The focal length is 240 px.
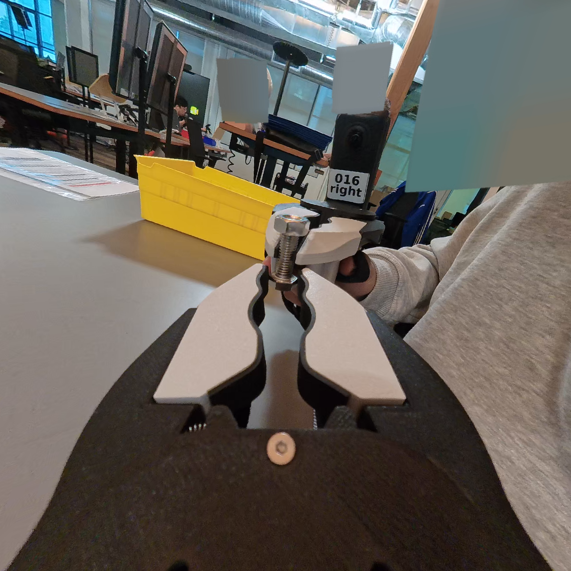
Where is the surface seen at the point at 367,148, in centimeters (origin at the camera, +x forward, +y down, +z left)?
(21.0, -12.0, -7.1)

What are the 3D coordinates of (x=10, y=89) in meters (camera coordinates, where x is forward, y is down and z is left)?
(1.699, -1.391, 1.951)

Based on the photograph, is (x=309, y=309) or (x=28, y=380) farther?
(x=28, y=380)

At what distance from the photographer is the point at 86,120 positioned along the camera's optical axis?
1.955 m

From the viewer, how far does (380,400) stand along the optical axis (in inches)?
2.48

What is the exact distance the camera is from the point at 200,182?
38.4cm

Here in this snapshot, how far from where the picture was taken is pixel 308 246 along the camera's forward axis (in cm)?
13.5

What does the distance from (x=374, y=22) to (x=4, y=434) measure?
5.037 metres

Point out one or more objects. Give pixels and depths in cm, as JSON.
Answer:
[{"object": "yellow bin", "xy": [197, 200], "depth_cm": 40.2}, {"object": "steel bolt", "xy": [285, 256], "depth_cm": 13.3}, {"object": "grey table", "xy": [77, 293], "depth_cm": 23.3}, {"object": "nut", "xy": [291, 223], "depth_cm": 12.2}]

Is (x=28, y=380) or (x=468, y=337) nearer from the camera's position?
(x=28, y=380)

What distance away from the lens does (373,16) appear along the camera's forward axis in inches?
126.92

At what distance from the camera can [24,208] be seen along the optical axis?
0.343m

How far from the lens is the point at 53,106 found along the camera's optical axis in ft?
5.351

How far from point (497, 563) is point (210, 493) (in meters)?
0.047

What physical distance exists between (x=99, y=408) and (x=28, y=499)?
0.113m

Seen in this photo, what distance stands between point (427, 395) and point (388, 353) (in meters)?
0.015

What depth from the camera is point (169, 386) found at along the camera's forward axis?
6.6cm

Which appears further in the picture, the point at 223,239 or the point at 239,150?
the point at 239,150
